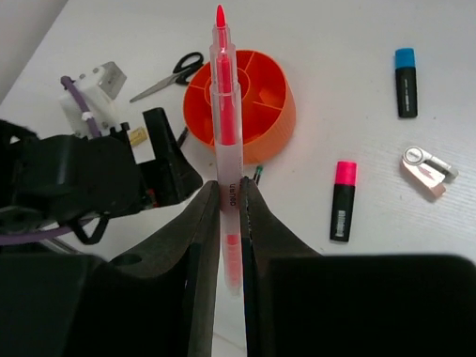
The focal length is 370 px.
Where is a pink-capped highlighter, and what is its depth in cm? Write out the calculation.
Position in the image: (344, 189)
Edges: (339, 241), (347, 161)
Apparent span = √((347 − 339)² + (241 − 161)²) = 80 px
Real span ≈ 10.4 cm
Depth = focal length × real span / apparent span = 370 × 10.4 / 80 = 48.1 cm
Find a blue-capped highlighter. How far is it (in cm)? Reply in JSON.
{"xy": [405, 54], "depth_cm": 52.8}
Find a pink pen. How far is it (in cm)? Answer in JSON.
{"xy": [225, 90], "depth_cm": 12.2}
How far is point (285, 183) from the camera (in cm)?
52.6
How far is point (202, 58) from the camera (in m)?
0.653
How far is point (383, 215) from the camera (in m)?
0.470
